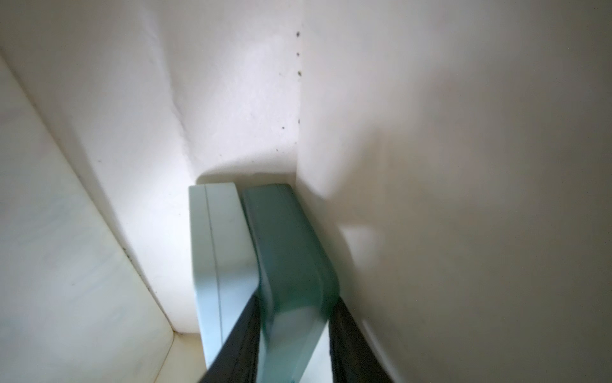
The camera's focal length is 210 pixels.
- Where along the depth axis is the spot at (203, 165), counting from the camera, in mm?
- 111 mm
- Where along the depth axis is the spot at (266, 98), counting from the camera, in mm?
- 93 mm
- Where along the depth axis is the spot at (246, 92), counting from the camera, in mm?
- 91 mm
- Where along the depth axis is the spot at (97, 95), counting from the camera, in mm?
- 88 mm
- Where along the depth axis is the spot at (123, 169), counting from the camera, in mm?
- 109 mm
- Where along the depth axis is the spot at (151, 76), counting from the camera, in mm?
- 85 mm
